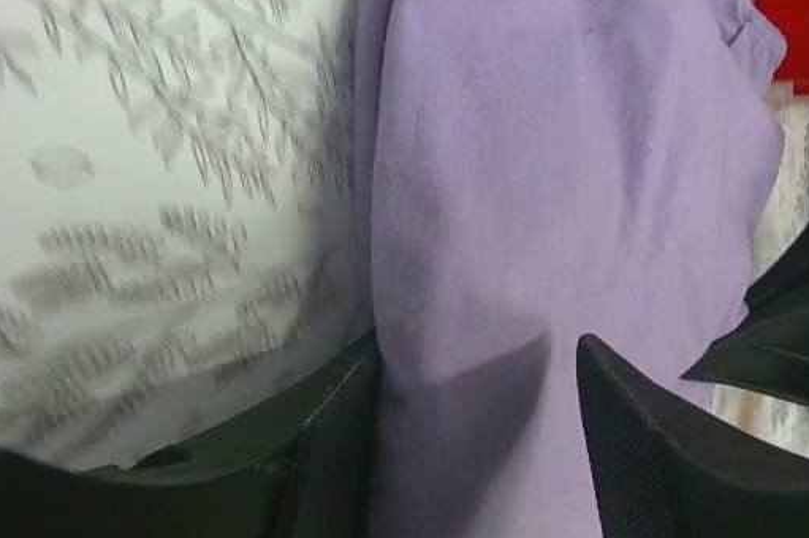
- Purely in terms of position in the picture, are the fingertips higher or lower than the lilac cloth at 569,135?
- lower
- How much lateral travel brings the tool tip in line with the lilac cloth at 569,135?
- right: 2.4 centimetres
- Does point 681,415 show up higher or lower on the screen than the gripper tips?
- lower
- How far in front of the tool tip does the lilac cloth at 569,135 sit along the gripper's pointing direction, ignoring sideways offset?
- 5.7 centimetres
